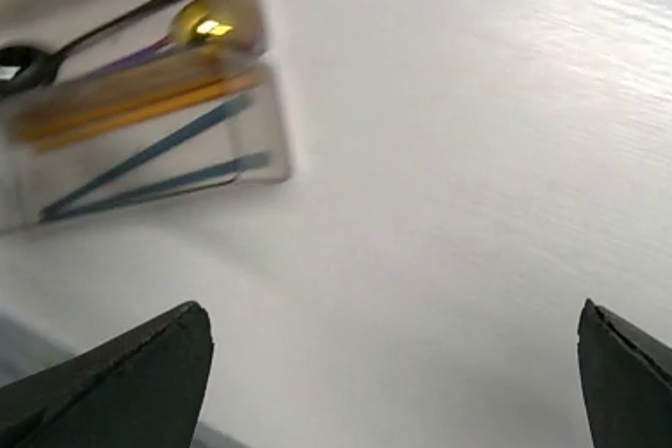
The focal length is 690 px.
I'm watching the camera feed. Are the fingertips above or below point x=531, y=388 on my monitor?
above
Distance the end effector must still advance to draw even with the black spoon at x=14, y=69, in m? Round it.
about 0.30 m
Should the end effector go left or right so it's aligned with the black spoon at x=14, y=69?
left
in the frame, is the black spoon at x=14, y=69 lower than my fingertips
no
